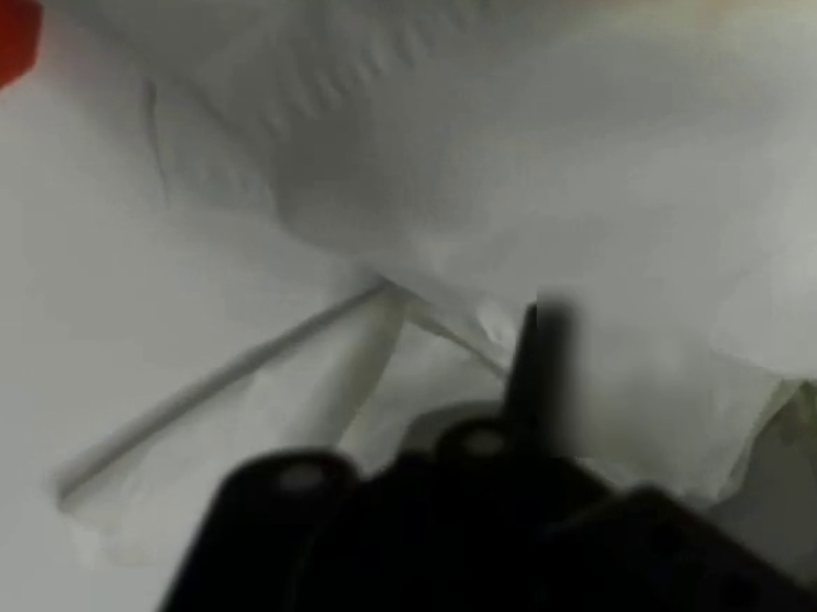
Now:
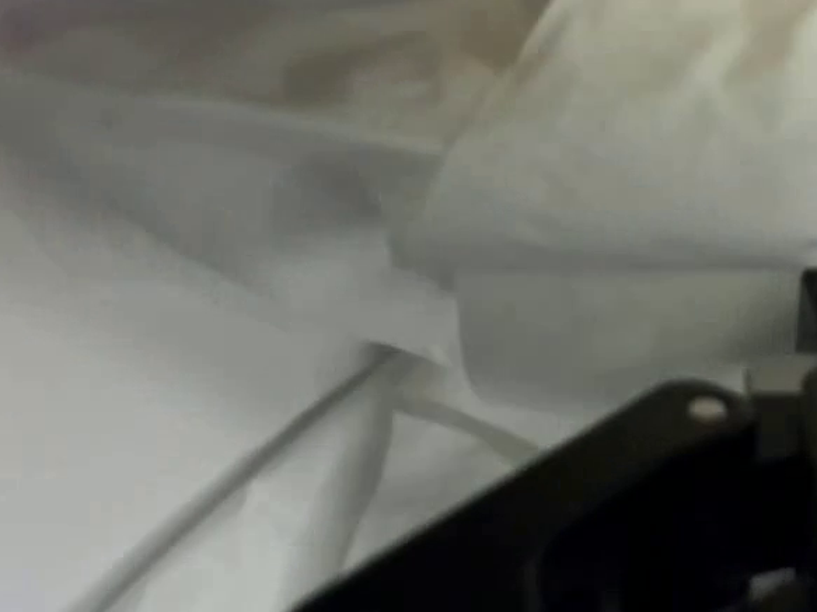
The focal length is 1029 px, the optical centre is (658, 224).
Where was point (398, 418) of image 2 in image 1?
[406, 328]
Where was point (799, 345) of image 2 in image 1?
moved
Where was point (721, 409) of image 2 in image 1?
on the gripper
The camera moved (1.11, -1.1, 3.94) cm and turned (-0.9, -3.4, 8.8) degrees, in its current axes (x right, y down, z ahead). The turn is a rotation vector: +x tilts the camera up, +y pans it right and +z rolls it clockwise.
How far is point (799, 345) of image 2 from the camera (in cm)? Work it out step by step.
Same point in image 1: it moved, so can't triangulate
Estimated depth ≈ 16.4 cm
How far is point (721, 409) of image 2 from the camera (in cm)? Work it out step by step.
Same point in image 1: it moves with the camera, so can't triangulate
Estimated depth ≈ 12.0 cm
